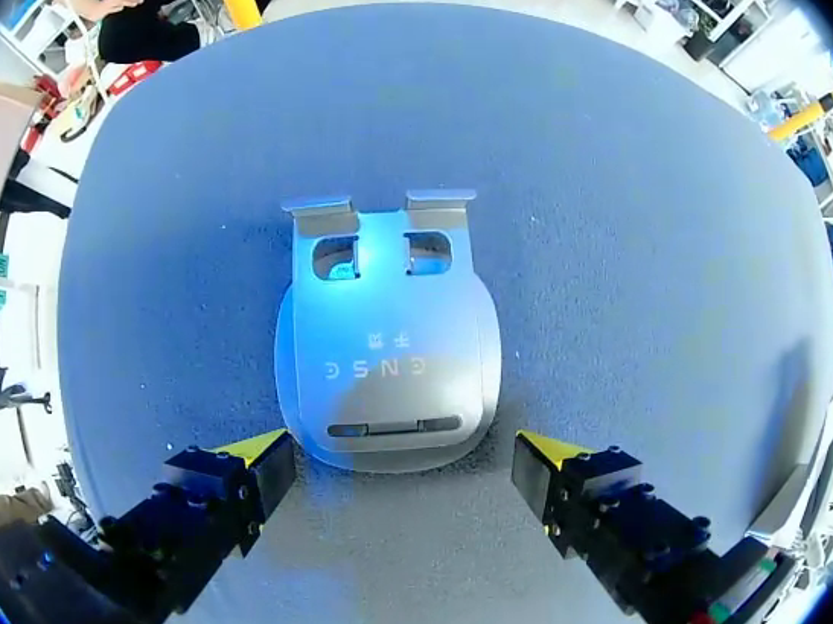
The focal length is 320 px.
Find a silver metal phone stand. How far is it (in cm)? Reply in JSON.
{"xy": [389, 346], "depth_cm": 9.8}
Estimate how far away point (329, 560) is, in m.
0.109
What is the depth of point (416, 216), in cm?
10.1
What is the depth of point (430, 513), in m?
0.112
